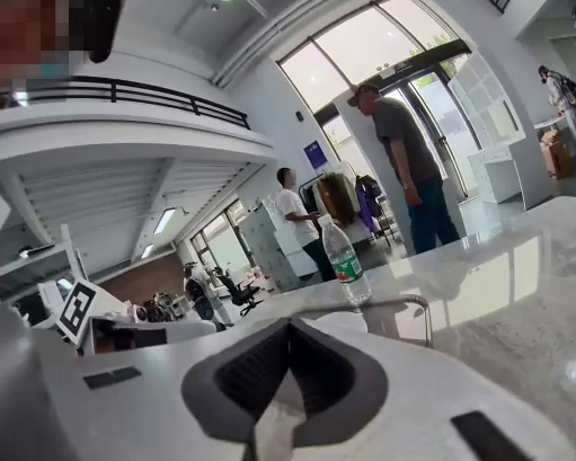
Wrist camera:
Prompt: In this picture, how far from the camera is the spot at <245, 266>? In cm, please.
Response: ~441.8 cm

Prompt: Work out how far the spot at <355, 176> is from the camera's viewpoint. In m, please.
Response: ~2.634 m

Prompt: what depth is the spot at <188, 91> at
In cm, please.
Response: ~232.5 cm

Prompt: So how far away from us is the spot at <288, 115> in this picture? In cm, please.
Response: ~307.2 cm

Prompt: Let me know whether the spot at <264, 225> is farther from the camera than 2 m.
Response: Yes

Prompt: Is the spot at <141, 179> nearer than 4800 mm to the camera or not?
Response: Yes

